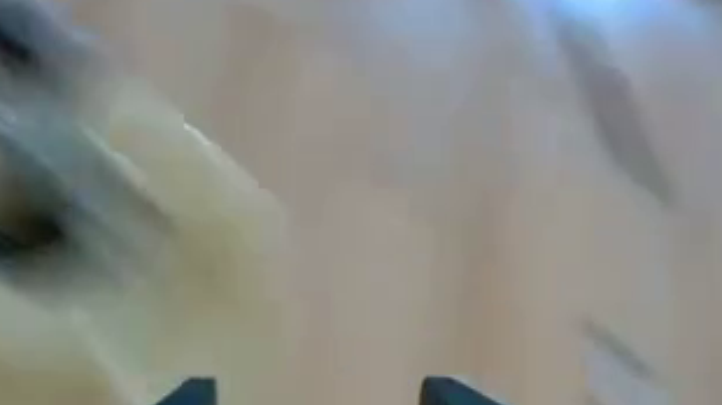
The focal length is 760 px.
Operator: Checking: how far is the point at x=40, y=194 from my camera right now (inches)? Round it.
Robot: 14 in.
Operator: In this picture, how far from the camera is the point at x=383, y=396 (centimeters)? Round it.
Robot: 34 cm.
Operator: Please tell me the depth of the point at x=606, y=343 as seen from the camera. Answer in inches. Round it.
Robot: 16 in.
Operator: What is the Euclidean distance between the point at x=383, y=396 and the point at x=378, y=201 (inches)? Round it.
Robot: 4 in.
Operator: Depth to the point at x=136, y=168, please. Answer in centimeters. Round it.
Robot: 38 cm.
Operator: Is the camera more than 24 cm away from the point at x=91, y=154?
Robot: Yes.
